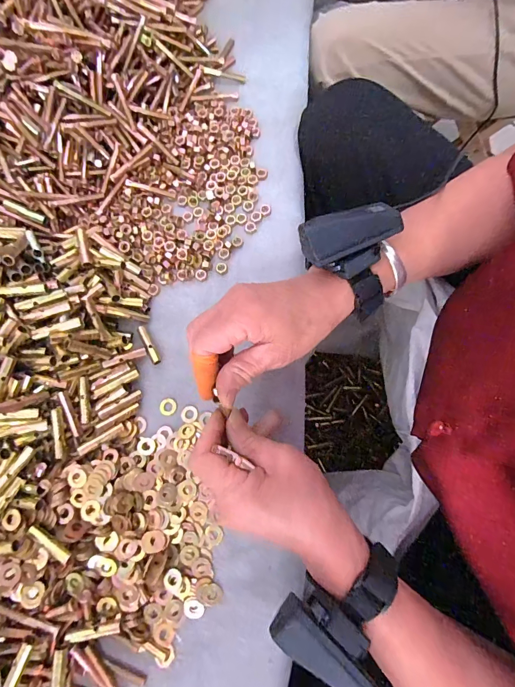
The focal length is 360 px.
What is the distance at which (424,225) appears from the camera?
0.298 m

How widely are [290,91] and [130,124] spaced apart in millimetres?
194

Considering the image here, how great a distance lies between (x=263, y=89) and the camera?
1.443 ft

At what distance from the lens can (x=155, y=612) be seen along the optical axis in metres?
0.310

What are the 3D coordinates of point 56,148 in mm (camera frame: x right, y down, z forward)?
(-211, -204, 382)

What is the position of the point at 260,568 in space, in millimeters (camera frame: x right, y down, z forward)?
(3, 196, 318)

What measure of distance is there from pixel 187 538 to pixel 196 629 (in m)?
0.071

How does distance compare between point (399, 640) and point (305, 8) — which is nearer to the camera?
point (399, 640)

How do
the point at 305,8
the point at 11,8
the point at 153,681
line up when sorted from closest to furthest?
the point at 153,681
the point at 11,8
the point at 305,8

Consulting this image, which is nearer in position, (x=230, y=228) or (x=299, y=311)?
(x=299, y=311)

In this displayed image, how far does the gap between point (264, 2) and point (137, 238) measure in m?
0.369

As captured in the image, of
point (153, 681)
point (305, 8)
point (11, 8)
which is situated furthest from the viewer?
point (305, 8)

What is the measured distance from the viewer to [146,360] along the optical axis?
36.9 cm

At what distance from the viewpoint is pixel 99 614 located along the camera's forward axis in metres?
0.305

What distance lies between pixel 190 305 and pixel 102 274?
97mm

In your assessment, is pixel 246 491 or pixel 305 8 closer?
pixel 246 491

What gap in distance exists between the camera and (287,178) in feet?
1.347

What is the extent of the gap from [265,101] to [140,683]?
593 millimetres

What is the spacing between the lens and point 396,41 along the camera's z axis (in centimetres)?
46.0

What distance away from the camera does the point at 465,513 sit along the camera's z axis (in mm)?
259

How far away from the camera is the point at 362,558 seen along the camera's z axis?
0.250 meters

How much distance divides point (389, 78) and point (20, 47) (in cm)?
43.6

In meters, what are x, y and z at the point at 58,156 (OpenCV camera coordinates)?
(-0.210, -0.197, 0.385)
